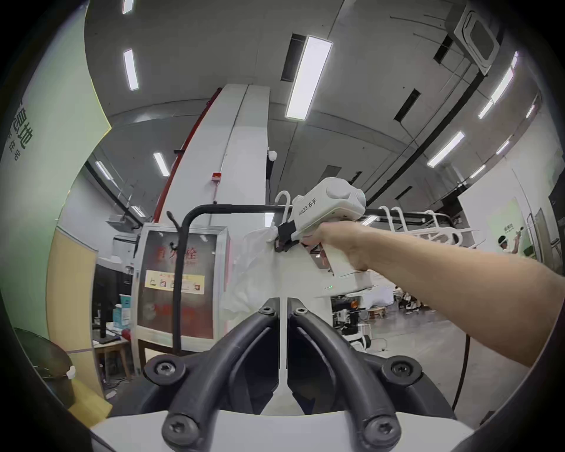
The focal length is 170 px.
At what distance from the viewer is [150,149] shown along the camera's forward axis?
3.300m

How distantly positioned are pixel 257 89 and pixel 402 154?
13.929 ft

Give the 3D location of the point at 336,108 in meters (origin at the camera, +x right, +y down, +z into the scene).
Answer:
(1.254, -2.763, 3.148)

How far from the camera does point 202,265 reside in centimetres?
99.5

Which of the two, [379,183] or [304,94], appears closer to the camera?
[304,94]

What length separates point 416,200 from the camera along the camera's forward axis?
5372 mm

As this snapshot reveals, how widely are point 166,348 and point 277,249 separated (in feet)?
3.592

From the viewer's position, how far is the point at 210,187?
58.89 inches

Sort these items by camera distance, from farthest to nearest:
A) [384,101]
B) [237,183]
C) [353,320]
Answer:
[384,101] → [237,183] → [353,320]

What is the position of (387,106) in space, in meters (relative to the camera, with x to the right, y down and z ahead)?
(2.528, -2.913, 2.829)

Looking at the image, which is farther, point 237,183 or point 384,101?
point 384,101

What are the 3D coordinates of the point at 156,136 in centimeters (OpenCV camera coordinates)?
(-318.2, -228.7, 301.7)

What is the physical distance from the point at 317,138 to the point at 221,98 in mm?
2271

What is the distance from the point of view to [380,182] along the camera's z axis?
4593 mm

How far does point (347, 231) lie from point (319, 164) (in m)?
4.342

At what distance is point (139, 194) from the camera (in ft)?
14.435

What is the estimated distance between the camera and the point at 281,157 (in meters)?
3.865

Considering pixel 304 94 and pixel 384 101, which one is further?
pixel 384 101

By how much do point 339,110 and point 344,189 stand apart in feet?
13.755

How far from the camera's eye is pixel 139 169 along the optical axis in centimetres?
368.7

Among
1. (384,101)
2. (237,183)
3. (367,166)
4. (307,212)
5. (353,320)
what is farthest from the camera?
(367,166)

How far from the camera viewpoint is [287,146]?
3.621m

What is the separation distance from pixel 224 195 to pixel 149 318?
3.931 ft
